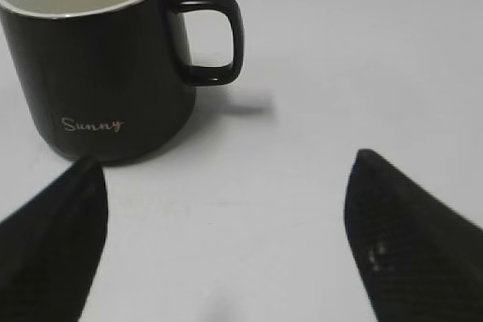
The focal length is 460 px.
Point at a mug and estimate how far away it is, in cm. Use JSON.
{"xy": [100, 51], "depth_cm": 19.5}
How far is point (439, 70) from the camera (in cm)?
28.6
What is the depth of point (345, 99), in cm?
26.9
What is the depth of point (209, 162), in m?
0.237
